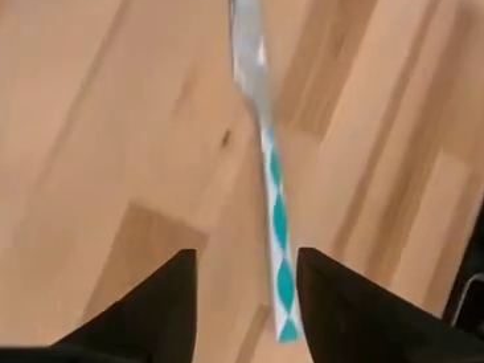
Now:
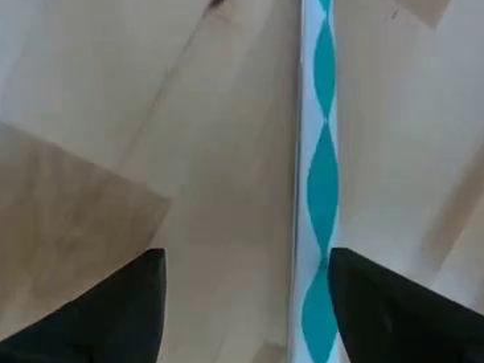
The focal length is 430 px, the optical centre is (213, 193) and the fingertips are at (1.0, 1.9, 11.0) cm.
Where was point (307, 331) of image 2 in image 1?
[279, 291]
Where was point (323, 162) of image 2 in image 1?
[278, 208]
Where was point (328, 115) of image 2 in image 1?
[279, 186]
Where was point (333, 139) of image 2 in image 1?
[283, 197]
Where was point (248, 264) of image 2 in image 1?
[246, 263]
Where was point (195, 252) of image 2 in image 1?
[221, 259]
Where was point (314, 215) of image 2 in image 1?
[276, 232]
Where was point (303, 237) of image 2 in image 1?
[273, 243]
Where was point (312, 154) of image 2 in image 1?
[273, 205]
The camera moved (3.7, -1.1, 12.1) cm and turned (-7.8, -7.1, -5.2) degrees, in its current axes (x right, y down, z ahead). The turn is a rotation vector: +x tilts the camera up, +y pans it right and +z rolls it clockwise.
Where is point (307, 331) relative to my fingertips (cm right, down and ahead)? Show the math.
In image 1: (279, 291)
Lens distortion: small
Corrected for the turn = (279, 291) rotated by (7.8, 7.1, 5.2) degrees = (326, 241)
Parallax in y = 241 - 331 = -90 px
Pixels from centre = 241 - 193 = 48 px
Depth = (focal length × move down - pixels from centre × move ahead) / parallax = (430 × (-1.1) - 48 × 12.1) / (-90) = (-473 - 580.8) / (-90) = -1053.8 / (-90) = 11.7 cm
Right of the camera = (x - centre x) × depth / focal length = (307 - 213) × 11.7 / 430 = 2.6 cm
Down from the camera = (y - centre y) × depth / focal length = (331 - 193) × 11.7 / 430 = 3.8 cm
Offset = (right, down, depth) - fingertips = (2.6, 3.8, 11.7) - (1.0, 1.9, 11.0) = (1.6, 1.9, 0.7) cm
Between the fingers? no
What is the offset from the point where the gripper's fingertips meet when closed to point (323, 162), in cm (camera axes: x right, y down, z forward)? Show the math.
In image 1: (278, 208)
Lens distortion: small, but the point shifts too little to triangulate reliably
Estimated depth ≈ 11.1 cm
Right of the camera = (x - centre x) × depth / focal length = (323 - 213) × 11.1 / 430 = 2.8 cm
Down from the camera = (y - centre y) × depth / focal length = (162 - 193) × 11.1 / 430 = -0.8 cm
Offset = (right, down, depth) - fingertips = (2.8, -0.8, 11.1) - (1.0, 1.9, 11.0) = (1.8, -2.7, 0.1) cm
Between the fingers? no
